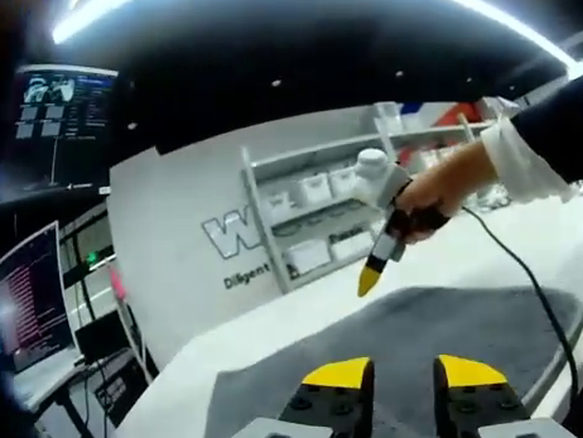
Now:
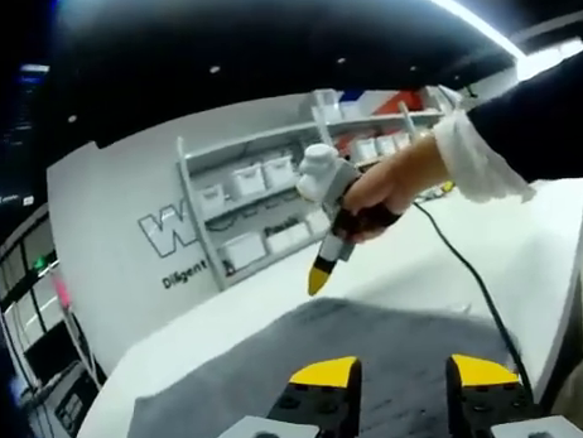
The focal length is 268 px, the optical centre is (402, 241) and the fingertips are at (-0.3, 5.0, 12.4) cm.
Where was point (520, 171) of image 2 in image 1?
[560, 171]
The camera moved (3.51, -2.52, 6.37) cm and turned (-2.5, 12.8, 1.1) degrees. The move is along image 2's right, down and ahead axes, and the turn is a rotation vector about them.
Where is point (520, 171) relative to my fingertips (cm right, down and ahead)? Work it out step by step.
Match in image 1: (560, 171)
Lens distortion: too large to triangulate
Estimated depth ≈ 24.8 cm
Right of the camera ≈ 12.0 cm
Down from the camera ≈ -7.2 cm
Offset = (right, down, depth) - fingertips = (12.0, -7.2, 24.8) - (-0.3, 5.0, 12.4) = (12.3, -12.2, 12.4) cm
Between the fingers? no
